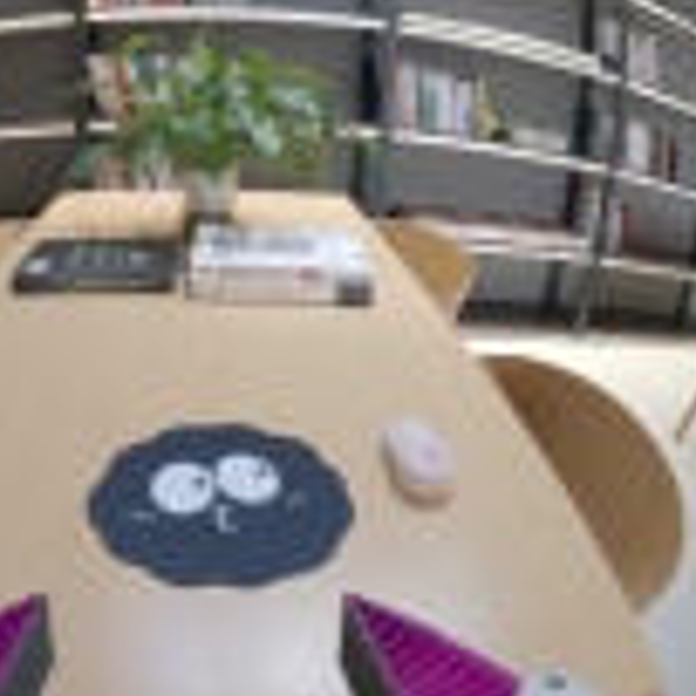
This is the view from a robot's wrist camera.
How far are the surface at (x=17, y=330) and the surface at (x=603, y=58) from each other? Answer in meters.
Close to 2.700 m.
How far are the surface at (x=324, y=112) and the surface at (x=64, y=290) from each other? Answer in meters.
Close to 0.511 m.
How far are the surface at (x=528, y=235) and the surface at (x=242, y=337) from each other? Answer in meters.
Close to 2.113 m.
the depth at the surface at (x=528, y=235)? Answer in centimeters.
Depth: 256.9 cm.
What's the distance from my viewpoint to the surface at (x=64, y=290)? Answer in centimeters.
It's 79.7 cm away.
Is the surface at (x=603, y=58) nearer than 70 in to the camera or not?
No
